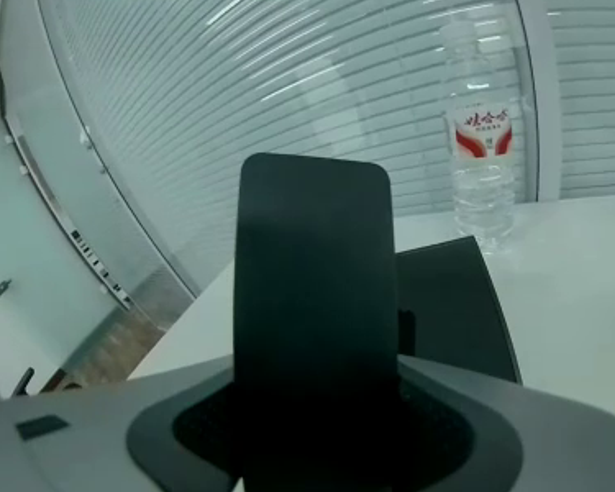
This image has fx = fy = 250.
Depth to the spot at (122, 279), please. 1426 millimetres
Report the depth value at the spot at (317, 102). 355 millimetres
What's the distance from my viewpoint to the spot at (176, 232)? 759 millimetres
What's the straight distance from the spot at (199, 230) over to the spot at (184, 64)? 436 millimetres
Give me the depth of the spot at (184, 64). 397 millimetres
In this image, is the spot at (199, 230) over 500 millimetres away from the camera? yes
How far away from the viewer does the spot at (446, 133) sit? 197 millimetres
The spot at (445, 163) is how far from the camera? 327 millimetres
